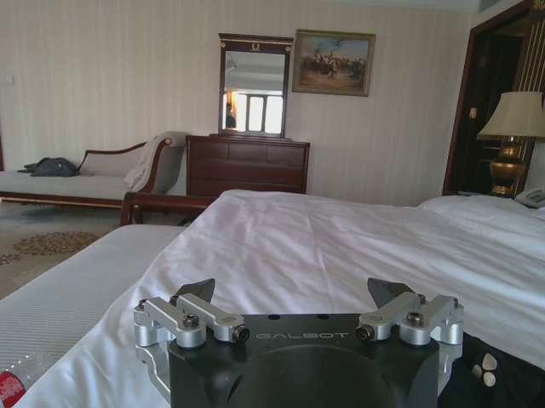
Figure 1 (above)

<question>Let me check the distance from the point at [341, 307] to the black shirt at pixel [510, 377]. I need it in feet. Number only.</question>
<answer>1.0</answer>
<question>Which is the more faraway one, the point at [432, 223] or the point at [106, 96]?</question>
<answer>point at [106, 96]</answer>
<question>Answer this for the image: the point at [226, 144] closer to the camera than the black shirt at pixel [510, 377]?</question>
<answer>No.</answer>
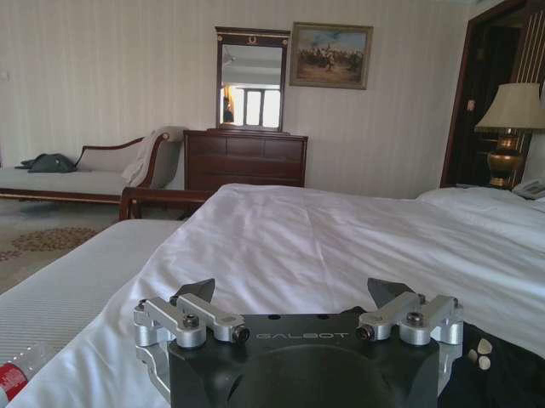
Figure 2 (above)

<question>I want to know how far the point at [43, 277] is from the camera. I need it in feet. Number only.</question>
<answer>3.3</answer>
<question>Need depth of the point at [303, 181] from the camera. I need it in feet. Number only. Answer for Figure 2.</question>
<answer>10.6</answer>
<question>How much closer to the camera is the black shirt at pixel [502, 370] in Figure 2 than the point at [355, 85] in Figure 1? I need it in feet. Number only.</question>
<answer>10.2</answer>
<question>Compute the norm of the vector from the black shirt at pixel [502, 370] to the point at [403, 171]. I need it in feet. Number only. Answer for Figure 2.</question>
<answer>11.7</answer>
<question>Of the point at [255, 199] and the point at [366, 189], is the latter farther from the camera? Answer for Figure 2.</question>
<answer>Yes.</answer>
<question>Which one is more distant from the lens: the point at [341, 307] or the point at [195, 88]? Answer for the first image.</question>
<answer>point at [195, 88]</answer>
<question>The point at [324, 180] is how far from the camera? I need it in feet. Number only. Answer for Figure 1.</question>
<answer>12.0</answer>
